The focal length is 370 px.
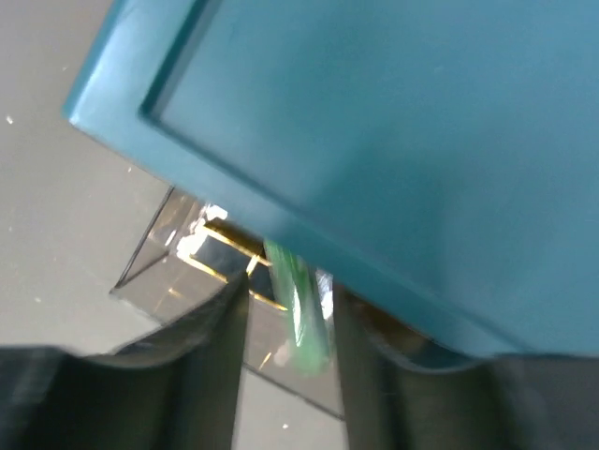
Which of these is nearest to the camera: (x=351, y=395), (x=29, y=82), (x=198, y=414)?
(x=198, y=414)

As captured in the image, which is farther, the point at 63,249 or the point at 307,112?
the point at 63,249

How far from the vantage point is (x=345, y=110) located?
0.242ft

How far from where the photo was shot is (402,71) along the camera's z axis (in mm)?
73

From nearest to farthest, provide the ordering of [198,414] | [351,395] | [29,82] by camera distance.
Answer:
[198,414], [351,395], [29,82]

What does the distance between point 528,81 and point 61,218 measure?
0.874 ft

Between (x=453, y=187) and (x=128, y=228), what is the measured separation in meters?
0.22

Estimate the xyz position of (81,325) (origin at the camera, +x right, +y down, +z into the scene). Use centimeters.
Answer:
(-15.3, 6.9, 25.6)

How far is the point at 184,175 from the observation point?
2.94 inches

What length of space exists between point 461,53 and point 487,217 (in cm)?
3.4

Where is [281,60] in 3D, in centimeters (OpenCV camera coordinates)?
(-0.4, -3.3, 7.1)

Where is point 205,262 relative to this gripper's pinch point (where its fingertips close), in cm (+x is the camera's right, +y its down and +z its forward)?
(-5.9, 0.2, 9.6)

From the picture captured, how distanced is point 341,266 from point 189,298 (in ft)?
0.64

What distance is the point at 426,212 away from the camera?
0.08 m

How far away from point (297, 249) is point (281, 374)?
21.0 cm

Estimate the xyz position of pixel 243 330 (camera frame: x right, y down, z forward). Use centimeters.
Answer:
(-1.9, 3.4, 12.3)

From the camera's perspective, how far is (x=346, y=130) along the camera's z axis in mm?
75

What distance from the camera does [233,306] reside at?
105 mm

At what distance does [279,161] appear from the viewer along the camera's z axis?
0.08 metres

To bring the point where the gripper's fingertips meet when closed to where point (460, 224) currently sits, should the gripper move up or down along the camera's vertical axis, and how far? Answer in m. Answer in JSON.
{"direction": "up", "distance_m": 0.021}

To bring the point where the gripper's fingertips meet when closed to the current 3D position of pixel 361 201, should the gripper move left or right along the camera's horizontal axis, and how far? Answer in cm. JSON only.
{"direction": "right", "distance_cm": 1.7}

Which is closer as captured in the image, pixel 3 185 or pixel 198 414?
pixel 198 414

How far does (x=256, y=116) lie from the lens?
2.90 inches

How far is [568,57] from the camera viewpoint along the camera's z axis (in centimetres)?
7.3

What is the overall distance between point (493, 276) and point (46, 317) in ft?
0.94

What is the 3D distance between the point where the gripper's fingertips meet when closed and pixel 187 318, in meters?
0.06

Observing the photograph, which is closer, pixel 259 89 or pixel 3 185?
pixel 259 89
